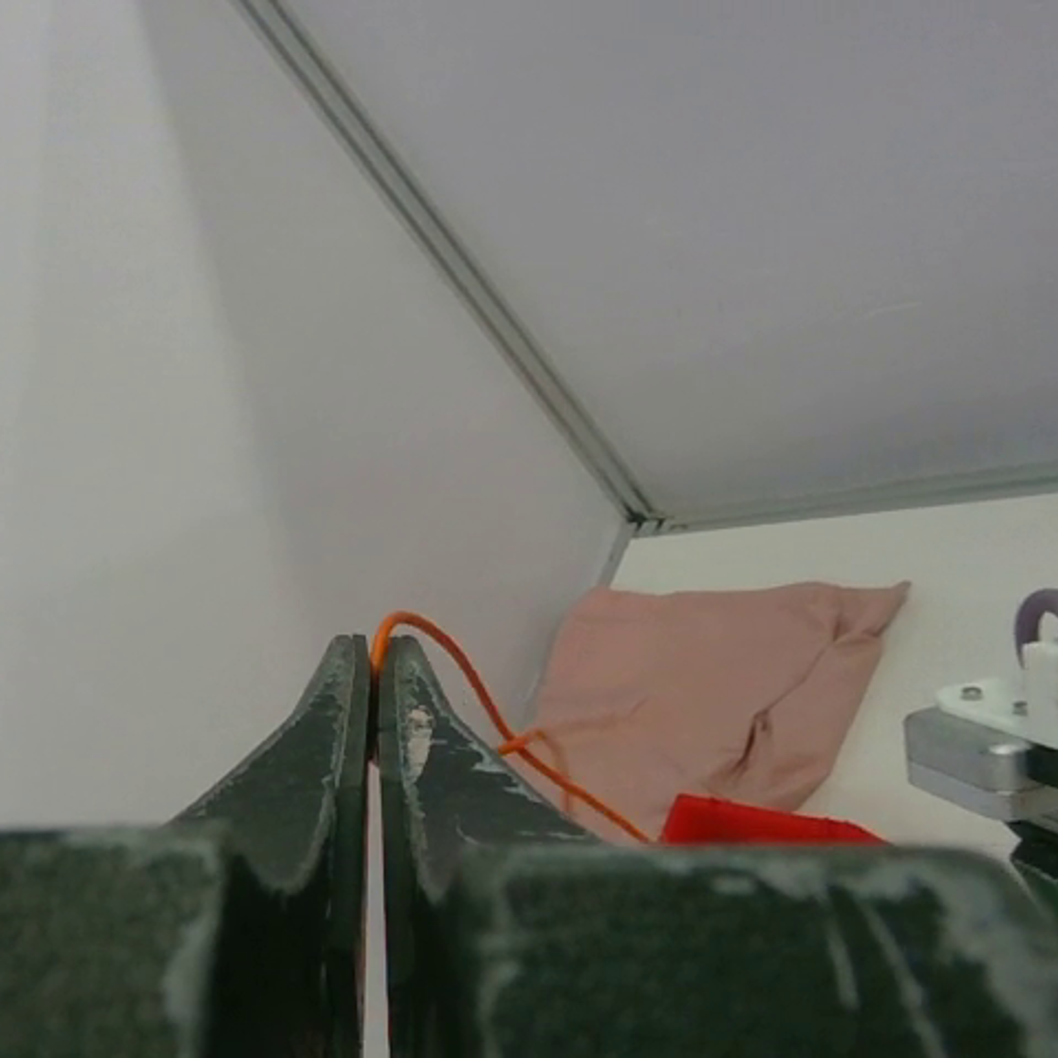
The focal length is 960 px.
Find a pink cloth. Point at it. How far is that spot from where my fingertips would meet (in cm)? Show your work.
Where the fingertips would meet: pixel (377, 651), depth ≈ 14.9 cm
Pink cloth: pixel (702, 688), depth ≈ 87.4 cm
Forward = object depth - fingertip depth = 87.4 - 14.9 = 72.5 cm
Right of the fingertips ≈ 28.9 cm
Down from the fingertips ≈ 12.5 cm
Straight-line distance = √(forward² + right² + down²) = √(72.5² + 28.9² + 12.5²) = 79.0 cm
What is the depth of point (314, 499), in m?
0.874
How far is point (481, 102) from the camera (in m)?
0.863
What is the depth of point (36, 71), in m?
0.748
